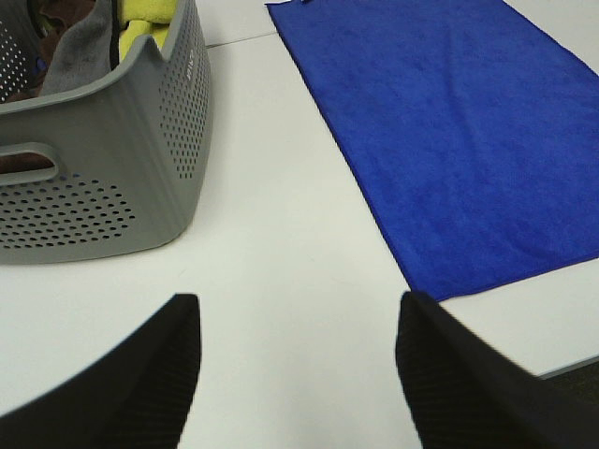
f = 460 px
Locate the yellow-green cloth with one point.
(144, 15)

What depth would a depth sensor at the camera report for the spot at (113, 206)? (in millimeters)
391

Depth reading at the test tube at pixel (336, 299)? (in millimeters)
no test tube visible

depth of the spot at (228, 388)
(in millimeters)
361

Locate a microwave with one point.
no microwave in this image

